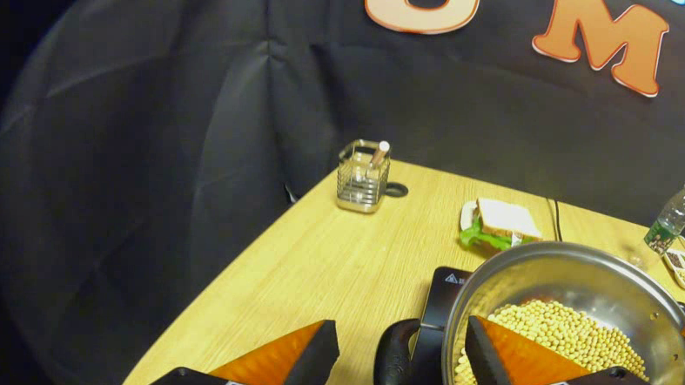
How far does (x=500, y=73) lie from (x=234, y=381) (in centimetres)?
69.1

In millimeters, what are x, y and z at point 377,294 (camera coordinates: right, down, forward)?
(41, 152, 340)

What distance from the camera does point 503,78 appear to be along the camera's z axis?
0.50 meters

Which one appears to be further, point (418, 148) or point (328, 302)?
point (418, 148)

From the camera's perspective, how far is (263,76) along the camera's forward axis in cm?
71.0

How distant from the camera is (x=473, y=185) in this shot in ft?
2.05

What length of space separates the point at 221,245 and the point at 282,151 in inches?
14.46

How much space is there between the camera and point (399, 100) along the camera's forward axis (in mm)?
666

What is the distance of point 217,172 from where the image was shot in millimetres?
676

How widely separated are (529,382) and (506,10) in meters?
0.70

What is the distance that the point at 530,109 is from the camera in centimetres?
50.1

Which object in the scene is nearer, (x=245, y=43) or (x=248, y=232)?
(x=245, y=43)

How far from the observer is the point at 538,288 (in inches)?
9.54

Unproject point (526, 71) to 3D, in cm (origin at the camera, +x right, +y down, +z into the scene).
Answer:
(38.7, -31.4, 46.2)

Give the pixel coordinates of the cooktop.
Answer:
[443,293]

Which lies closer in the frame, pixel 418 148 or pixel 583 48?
pixel 583 48

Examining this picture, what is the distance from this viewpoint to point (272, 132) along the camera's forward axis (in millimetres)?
806

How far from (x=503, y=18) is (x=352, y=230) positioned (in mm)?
606
